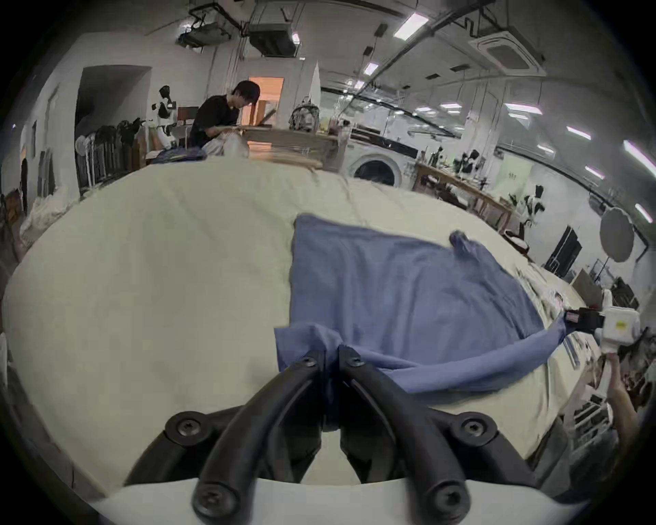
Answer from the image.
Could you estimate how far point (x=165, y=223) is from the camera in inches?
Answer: Approximately 11.6 in
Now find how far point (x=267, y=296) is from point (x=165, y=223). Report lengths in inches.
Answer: Approximately 11.1 in
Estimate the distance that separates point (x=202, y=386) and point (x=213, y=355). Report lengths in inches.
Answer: Approximately 1.4 in
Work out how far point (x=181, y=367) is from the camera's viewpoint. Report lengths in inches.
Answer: Approximately 5.6 in
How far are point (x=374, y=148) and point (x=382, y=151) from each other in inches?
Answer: Approximately 2.6 in
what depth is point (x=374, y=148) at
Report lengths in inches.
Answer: Approximately 51.3 in
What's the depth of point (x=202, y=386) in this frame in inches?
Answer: Approximately 5.4 in
